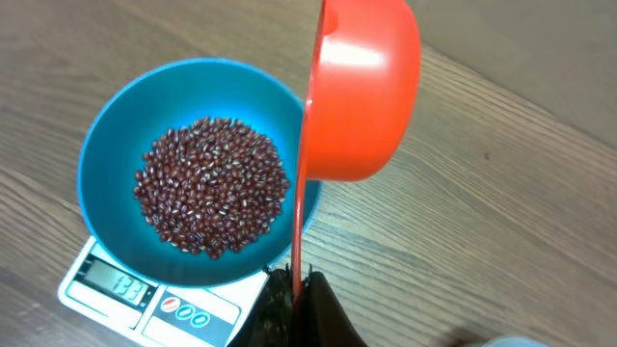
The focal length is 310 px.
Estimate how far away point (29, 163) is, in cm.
30.0
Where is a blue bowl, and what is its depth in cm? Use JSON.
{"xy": [196, 88], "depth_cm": 26.0}
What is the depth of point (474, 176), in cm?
35.9
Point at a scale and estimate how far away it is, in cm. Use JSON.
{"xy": [161, 314], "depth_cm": 26.5}
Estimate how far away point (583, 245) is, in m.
0.353
